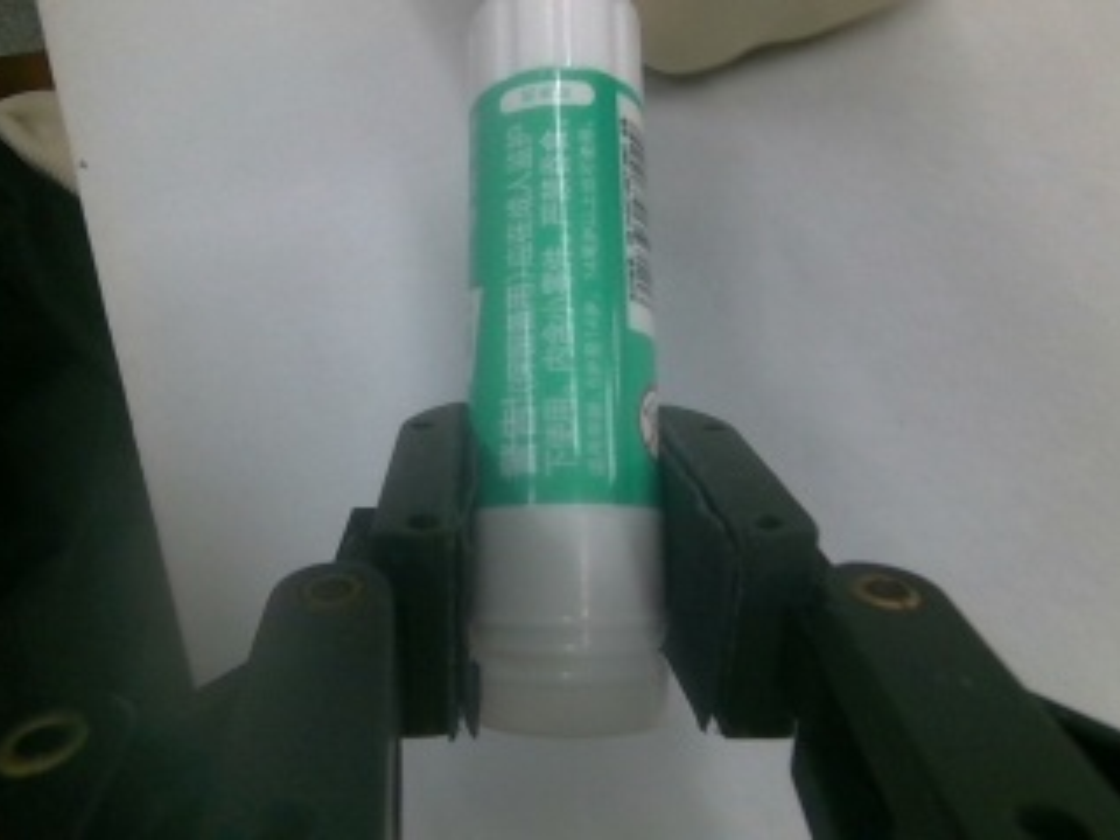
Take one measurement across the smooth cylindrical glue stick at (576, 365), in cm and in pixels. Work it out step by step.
True size ≈ 2.0 cm
Edges: (474, 370), (652, 363)
Apparent size = √((652 - 474)² + (370 - 363)²) = 178 px
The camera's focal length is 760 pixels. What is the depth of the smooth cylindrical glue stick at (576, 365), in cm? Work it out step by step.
Depth = focal length × true size / apparent size = 760 × 2.0 / 178 = 8.5 cm
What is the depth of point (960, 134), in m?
0.15
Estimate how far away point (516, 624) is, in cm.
7.8
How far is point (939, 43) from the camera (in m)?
0.16
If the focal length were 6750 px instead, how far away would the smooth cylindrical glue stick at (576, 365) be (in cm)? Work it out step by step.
Depth = focal length × true size / apparent size = 6750 × 2.0 / 178 = 75.8 cm
